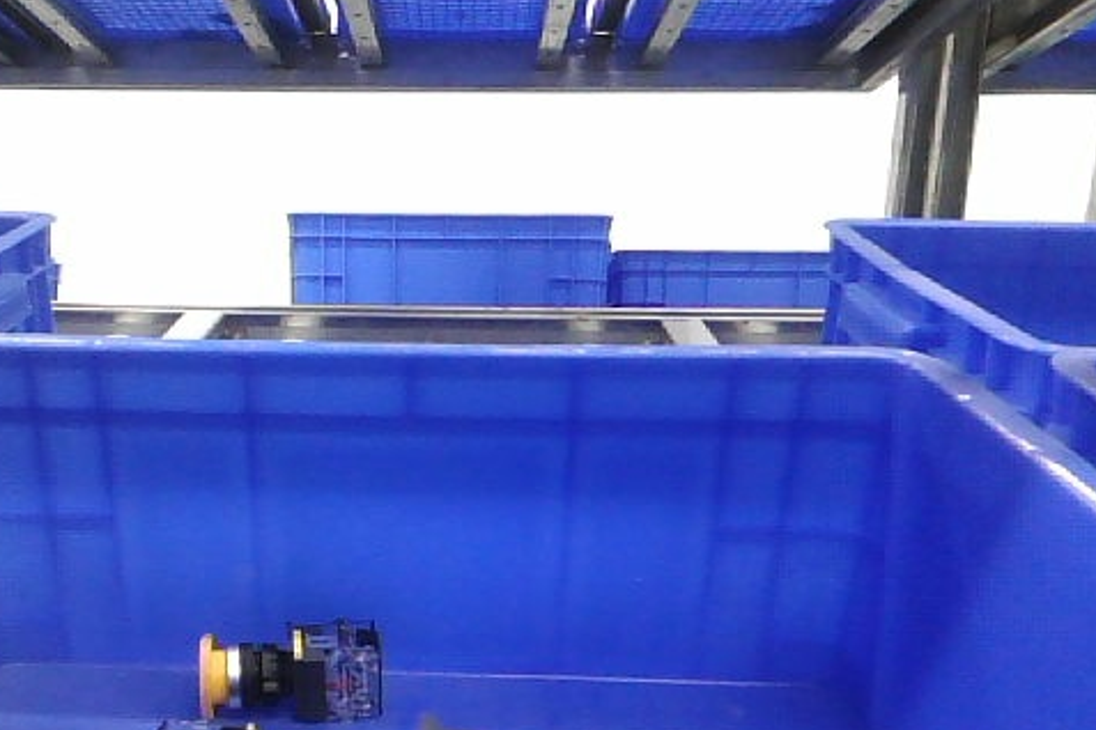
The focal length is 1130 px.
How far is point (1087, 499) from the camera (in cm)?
33.6
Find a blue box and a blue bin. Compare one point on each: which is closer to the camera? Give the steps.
Blue box: at (352, 255), depth: about 153.0 cm
Blue bin: at (777, 623), depth: about 51.4 cm
Depths: 51.4 < 153.0
Closer: blue bin
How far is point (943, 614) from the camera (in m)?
0.42
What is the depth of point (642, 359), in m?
0.47
